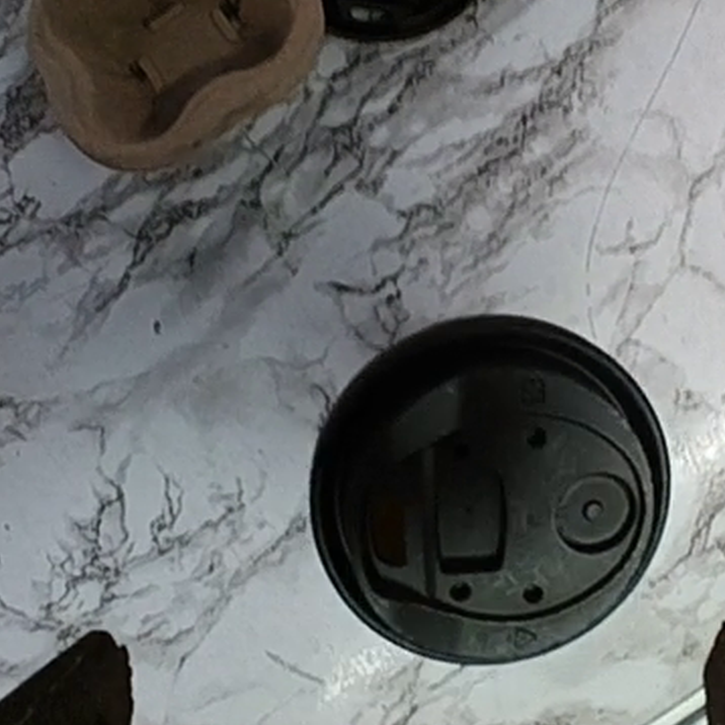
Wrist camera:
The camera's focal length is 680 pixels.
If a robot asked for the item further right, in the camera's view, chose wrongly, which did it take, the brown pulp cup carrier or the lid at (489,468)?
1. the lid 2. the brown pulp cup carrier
2
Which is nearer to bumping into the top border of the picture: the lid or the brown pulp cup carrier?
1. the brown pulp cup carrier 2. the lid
1
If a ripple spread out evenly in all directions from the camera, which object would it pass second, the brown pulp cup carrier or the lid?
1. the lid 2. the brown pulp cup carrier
2
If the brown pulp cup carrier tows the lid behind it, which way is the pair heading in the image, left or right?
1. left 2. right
1
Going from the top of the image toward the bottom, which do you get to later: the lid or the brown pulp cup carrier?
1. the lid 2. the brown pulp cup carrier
1
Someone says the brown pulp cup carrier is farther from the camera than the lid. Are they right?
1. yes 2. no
1
